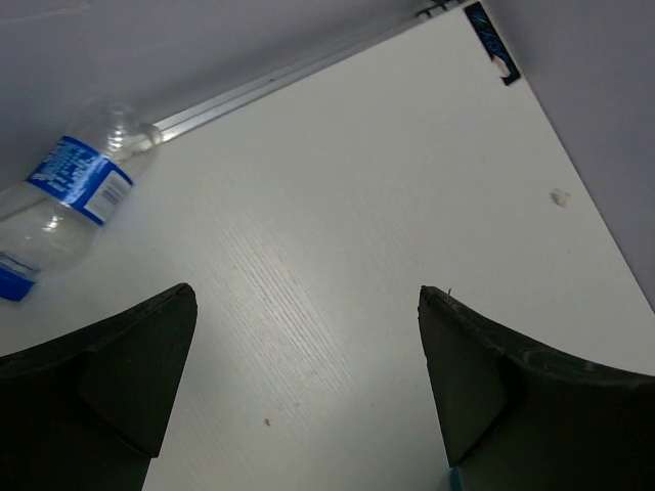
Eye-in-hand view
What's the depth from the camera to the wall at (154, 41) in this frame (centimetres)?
27.9
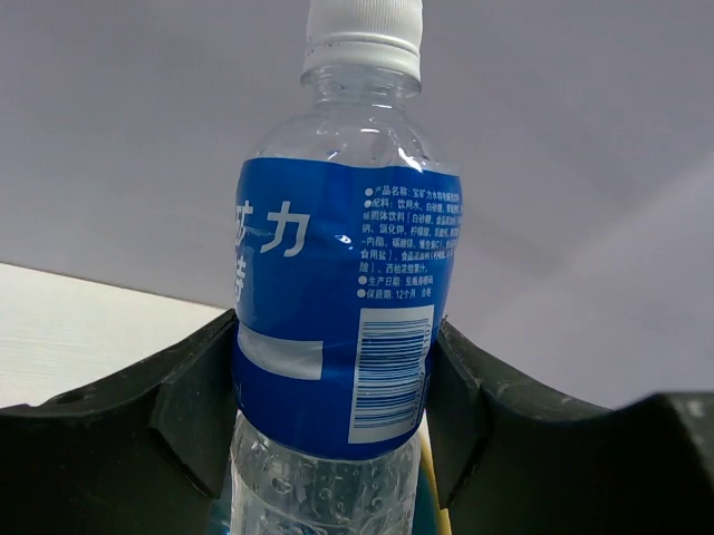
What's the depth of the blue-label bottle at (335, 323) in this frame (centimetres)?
9.6
